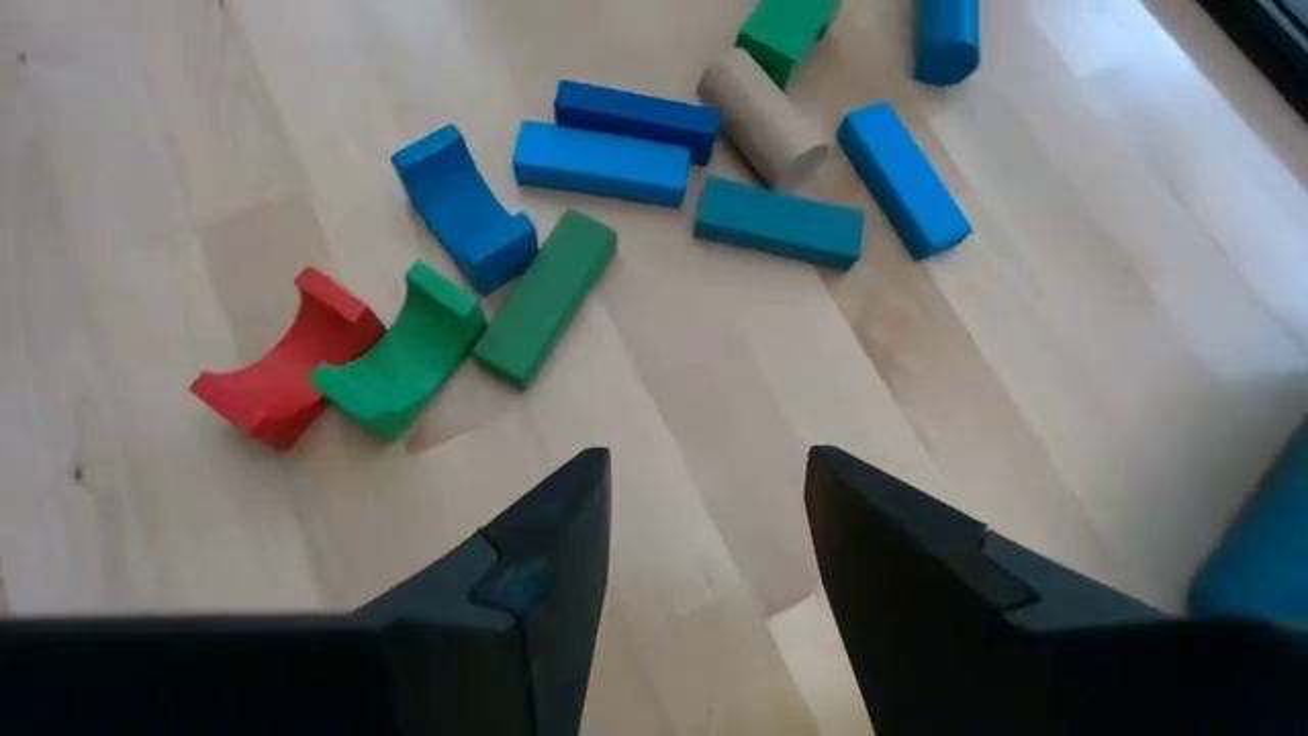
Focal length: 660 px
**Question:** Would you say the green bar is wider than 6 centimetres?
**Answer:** no

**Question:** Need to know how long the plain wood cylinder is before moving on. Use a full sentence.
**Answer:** The true length of the plain wood cylinder, not its pixel size, is 6.7 centimetres.

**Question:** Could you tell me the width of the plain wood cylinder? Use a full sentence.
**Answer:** To fit around the plain wood cylinder, the fingers should spread 3.1 centimetres.

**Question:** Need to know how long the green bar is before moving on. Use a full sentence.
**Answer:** End to end, the green bar spans about 7.6 centimetres.

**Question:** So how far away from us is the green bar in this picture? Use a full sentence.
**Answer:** The z-distance from the camera to the green bar is 26.7 centimetres.

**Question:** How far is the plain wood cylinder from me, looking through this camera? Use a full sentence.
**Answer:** The distance between the lens and the plain wood cylinder is 29.1 centimetres.

